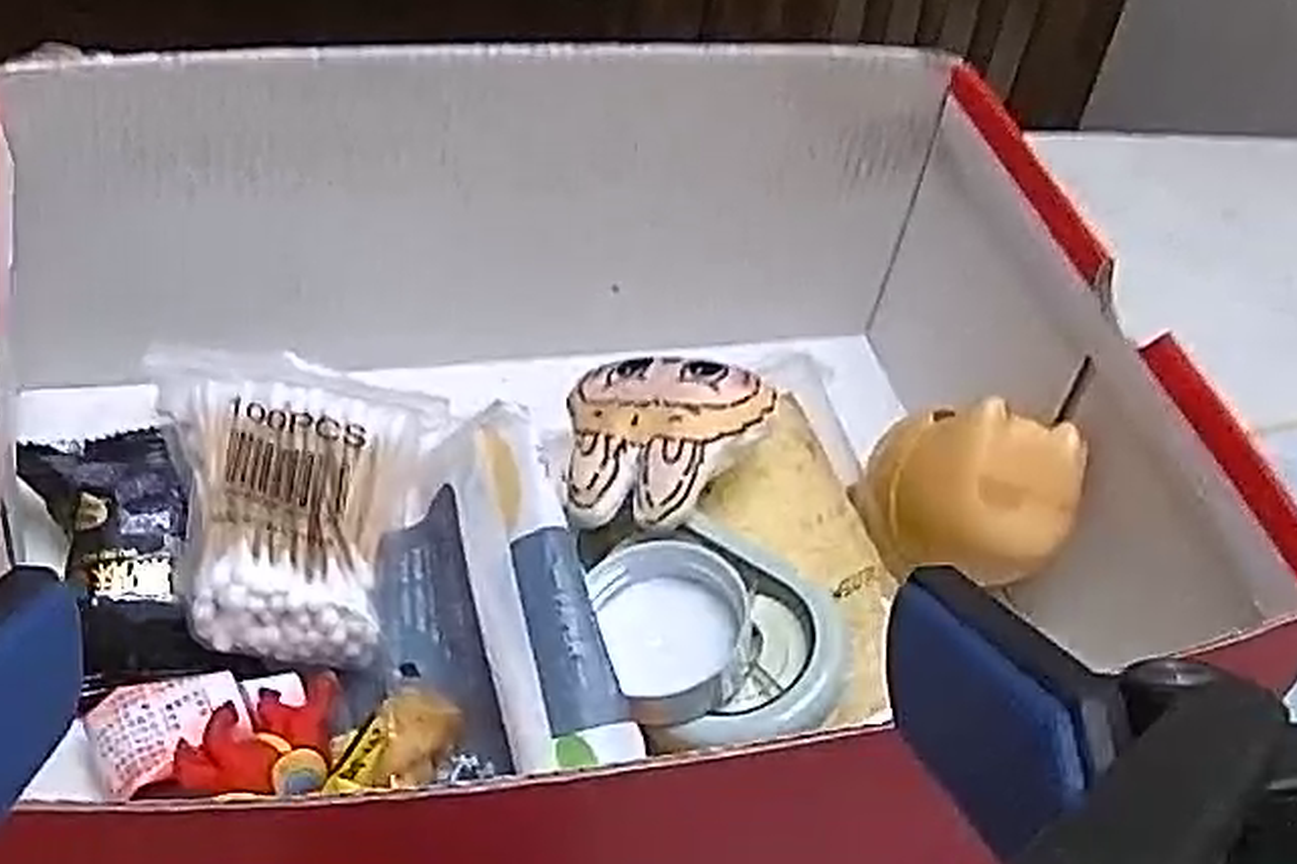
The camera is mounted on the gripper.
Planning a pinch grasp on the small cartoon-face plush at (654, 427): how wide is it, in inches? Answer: 1.7
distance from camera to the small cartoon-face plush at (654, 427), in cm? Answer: 35.3
